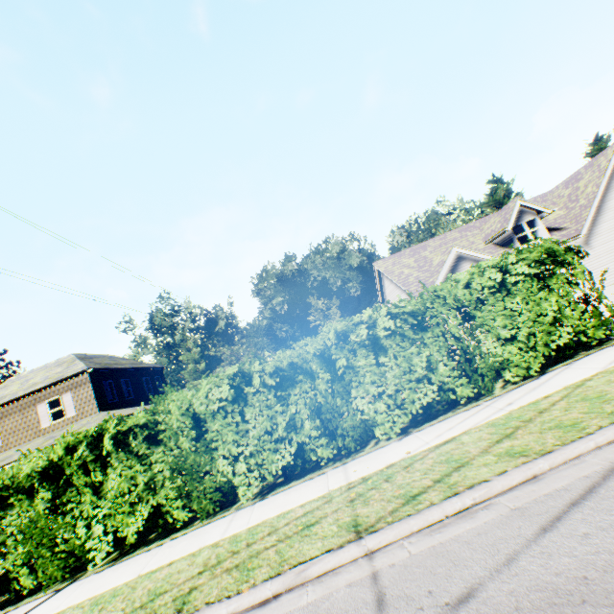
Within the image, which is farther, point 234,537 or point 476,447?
point 234,537

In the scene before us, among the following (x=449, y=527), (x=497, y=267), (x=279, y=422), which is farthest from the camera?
(x=497, y=267)

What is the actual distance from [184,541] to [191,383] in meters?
64.1

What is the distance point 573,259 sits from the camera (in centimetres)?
841

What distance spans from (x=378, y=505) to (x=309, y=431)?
280cm

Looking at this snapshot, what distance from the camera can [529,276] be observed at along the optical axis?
800 cm

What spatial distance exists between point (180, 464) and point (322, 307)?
25.2 m

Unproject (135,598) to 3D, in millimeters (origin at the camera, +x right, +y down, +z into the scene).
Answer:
(-2844, 4835, 5098)

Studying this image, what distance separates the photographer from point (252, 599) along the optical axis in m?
3.95

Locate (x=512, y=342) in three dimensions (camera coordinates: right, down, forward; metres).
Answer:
(5.29, 0.93, 7.89)

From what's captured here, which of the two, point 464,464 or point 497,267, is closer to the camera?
point 464,464

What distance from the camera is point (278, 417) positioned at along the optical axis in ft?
25.0

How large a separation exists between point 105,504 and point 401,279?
18556mm

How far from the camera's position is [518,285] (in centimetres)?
802

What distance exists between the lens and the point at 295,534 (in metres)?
4.97

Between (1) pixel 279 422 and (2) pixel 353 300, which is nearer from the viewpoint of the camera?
(1) pixel 279 422

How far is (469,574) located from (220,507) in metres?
6.97

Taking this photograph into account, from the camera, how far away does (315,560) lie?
410 cm

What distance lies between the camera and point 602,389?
546cm

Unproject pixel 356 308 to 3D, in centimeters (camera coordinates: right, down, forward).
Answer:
(1198, 35, 7444)

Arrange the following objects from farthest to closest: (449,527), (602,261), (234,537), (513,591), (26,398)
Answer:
1. (26,398)
2. (602,261)
3. (234,537)
4. (449,527)
5. (513,591)

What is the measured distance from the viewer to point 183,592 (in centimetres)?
467

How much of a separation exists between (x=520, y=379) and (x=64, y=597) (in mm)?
11622
